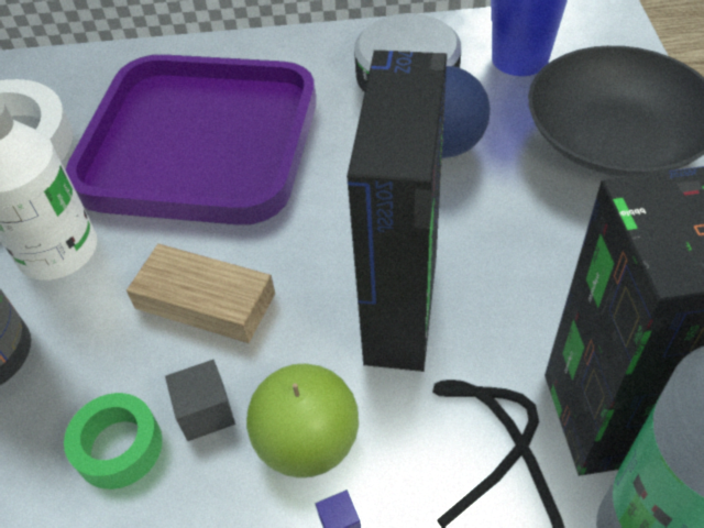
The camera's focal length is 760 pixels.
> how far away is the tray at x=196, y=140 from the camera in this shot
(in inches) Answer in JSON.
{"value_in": 23.2}
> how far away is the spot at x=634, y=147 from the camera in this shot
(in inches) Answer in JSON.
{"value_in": 21.9}
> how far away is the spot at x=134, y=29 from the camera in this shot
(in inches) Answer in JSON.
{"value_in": 39.4}
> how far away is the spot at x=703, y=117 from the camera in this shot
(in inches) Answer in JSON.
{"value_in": 21.6}
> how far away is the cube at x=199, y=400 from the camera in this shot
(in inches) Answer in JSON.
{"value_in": 16.5}
